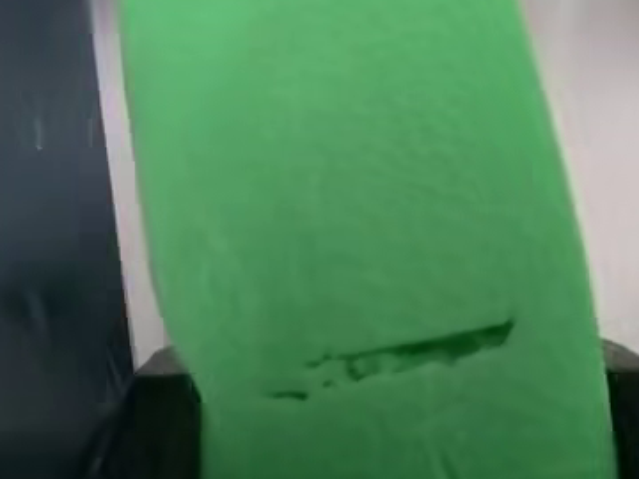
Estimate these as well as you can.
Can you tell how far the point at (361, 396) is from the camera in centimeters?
6.6 cm

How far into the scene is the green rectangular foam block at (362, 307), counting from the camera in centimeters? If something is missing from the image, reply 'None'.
6.7 cm

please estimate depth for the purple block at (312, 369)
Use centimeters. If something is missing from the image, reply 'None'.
None

